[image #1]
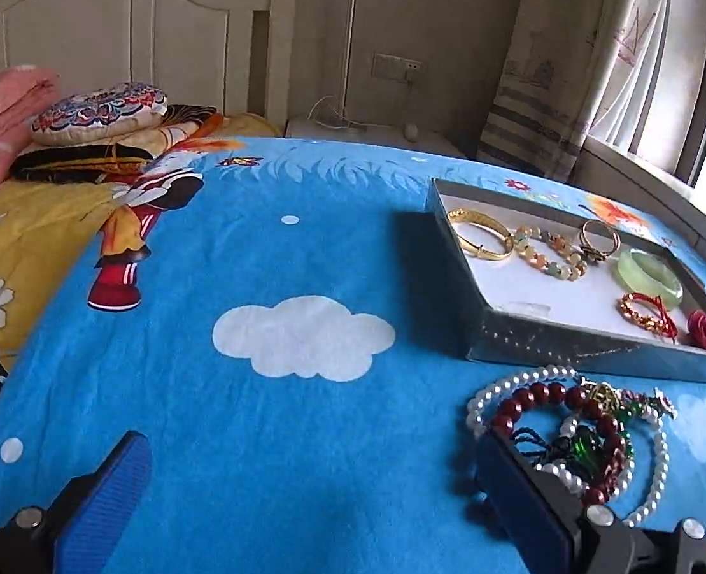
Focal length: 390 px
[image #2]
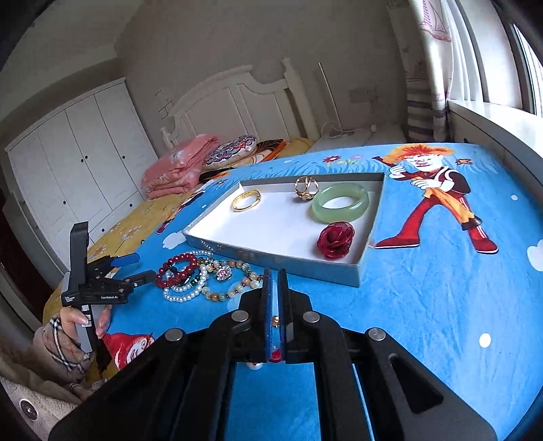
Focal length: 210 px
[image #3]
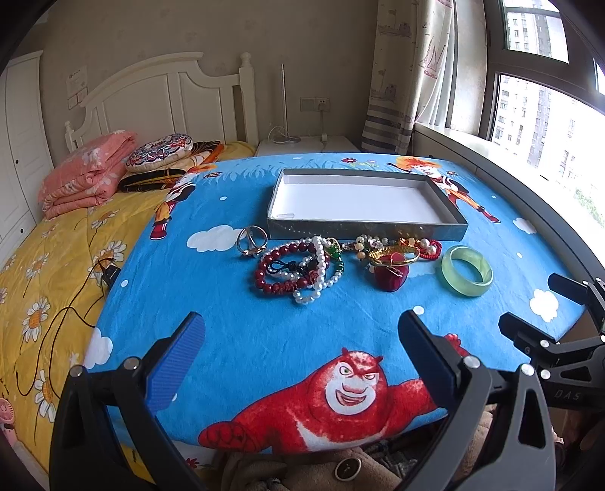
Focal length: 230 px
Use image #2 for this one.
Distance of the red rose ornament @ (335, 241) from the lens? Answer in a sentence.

It's 20.5 centimeters away.

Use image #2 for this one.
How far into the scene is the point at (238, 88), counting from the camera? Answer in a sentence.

It's about 124.1 centimeters away.

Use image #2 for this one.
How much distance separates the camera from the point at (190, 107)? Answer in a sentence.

I'd say 150.1 centimeters.

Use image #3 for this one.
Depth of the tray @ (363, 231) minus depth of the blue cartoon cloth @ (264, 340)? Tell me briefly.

Around 9.1 centimeters, I think.

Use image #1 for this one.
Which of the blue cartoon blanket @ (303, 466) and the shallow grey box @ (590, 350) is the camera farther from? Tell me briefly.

The shallow grey box.

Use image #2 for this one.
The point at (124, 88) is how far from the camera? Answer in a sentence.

It's 160.9 centimeters away.

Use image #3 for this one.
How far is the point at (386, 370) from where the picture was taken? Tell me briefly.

Approximately 17.2 centimeters.

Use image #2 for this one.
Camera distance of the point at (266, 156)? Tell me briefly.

Roughly 116.5 centimeters.

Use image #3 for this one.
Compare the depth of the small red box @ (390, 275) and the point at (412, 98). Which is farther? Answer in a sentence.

The farther one is the point at (412, 98).

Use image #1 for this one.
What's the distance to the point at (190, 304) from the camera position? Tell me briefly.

Close to 19.5 centimeters.

